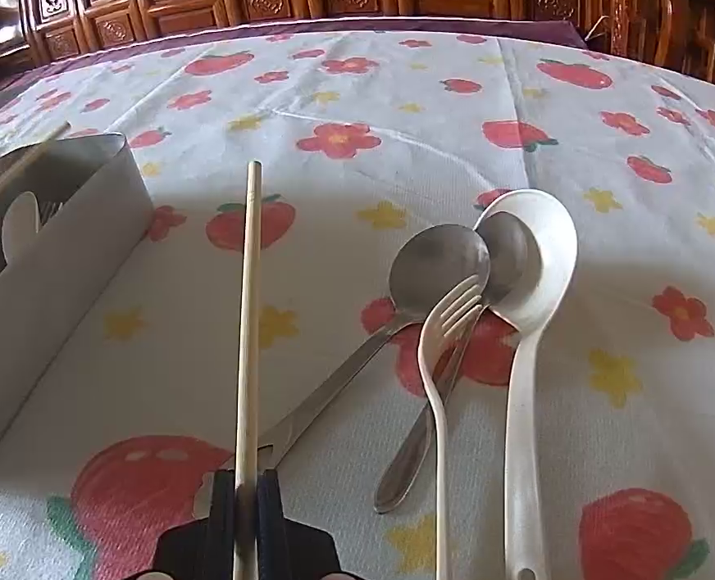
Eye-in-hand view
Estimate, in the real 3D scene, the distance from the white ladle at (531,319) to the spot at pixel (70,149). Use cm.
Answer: 28.0cm.
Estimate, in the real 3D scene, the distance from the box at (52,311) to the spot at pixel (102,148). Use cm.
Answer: 11.9cm.
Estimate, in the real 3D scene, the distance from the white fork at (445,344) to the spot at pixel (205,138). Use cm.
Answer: 26.6cm.
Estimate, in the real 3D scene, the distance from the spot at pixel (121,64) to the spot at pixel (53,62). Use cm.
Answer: 101.7cm.
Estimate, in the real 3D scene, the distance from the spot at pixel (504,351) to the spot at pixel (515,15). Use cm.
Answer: 111.8cm.
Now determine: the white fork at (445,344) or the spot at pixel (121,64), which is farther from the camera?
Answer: The spot at pixel (121,64).
